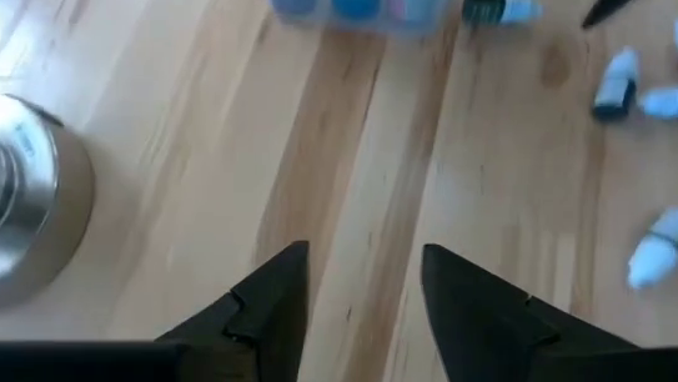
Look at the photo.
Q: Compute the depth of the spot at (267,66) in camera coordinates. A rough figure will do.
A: 27 cm
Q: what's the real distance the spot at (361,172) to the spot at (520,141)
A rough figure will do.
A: 10 cm
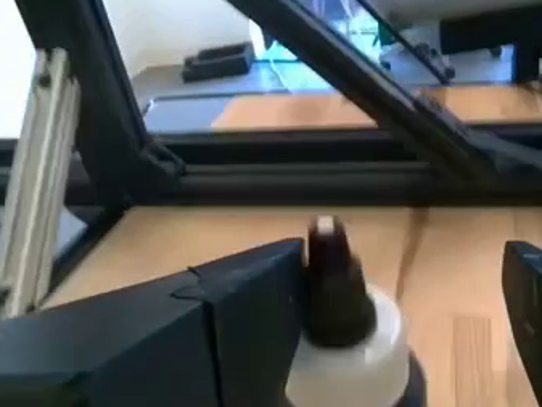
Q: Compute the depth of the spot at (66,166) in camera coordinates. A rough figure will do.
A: 32 cm
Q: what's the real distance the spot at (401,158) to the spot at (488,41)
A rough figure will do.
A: 23 cm
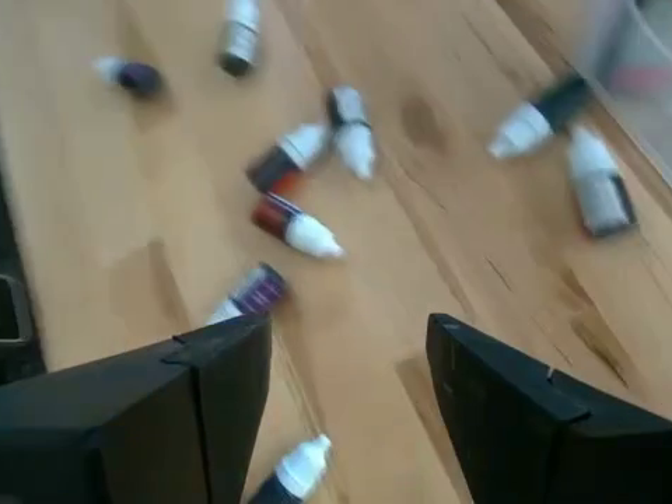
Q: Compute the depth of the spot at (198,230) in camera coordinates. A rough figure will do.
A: 25 cm
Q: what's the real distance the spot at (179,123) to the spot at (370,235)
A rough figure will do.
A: 14 cm
